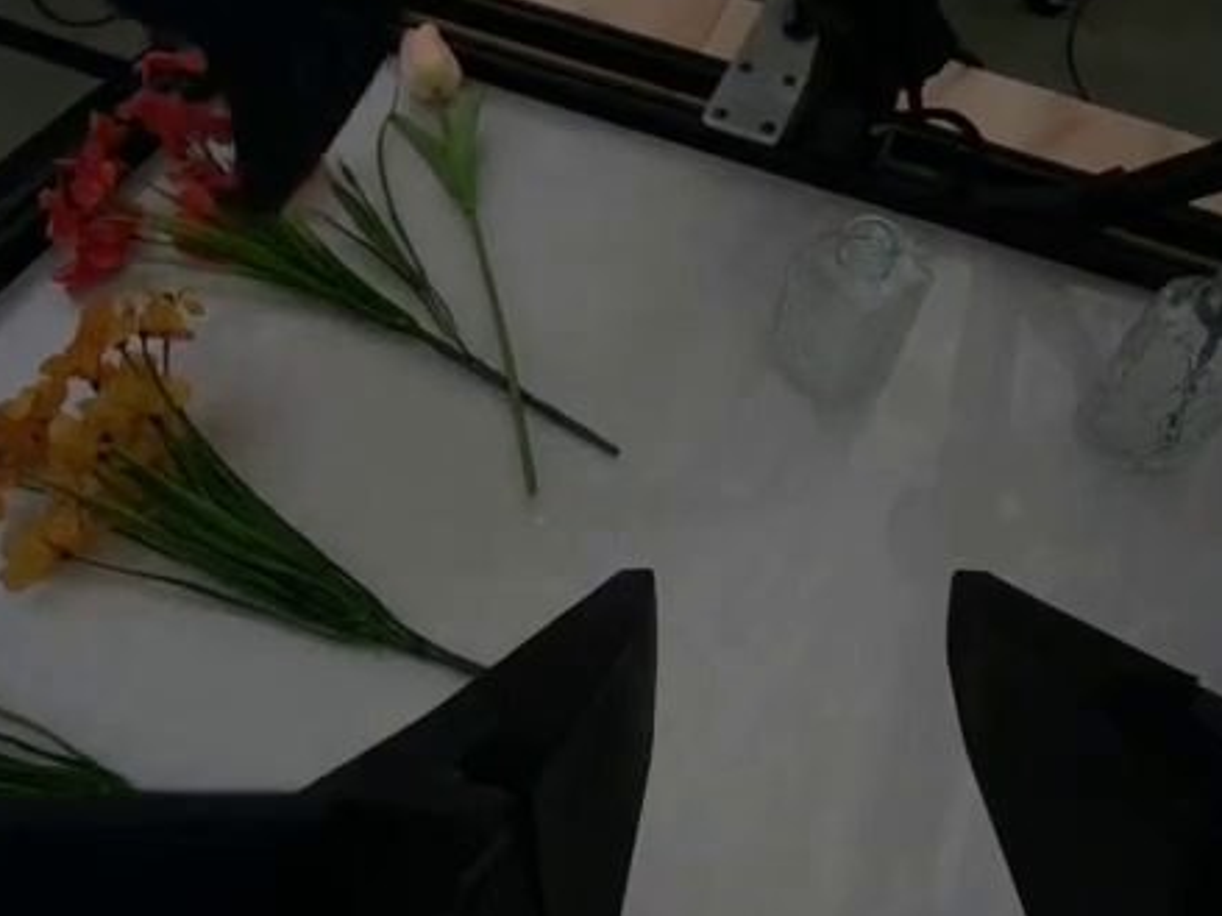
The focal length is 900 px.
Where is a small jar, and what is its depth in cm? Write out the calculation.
Location: (861, 277)
Edges: (809, 394), (884, 218)
Span in the image = √((884 − 809)² + (394 − 218)²) = 191 px
Actual span ≈ 9.8 cm
Distance from the camera = focal length × actual span / span in the image = 900 × 9.8 / 191 = 46.2 cm
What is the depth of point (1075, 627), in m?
0.089
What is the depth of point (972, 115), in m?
0.636
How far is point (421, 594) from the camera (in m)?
0.386
